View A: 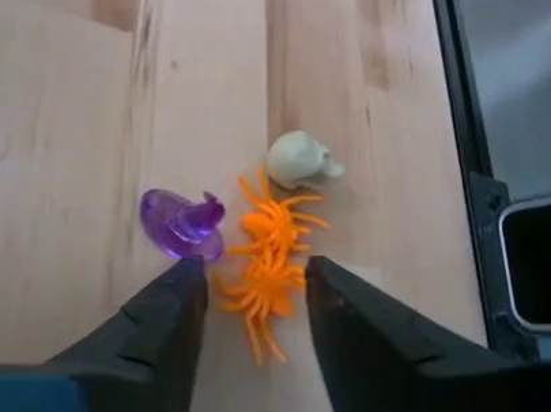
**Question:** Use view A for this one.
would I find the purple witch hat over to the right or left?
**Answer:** Left

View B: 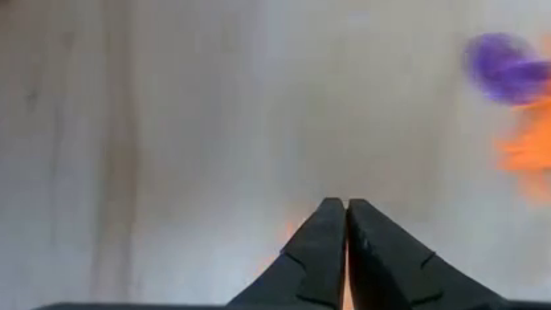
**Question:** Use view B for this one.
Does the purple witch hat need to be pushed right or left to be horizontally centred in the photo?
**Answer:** Left

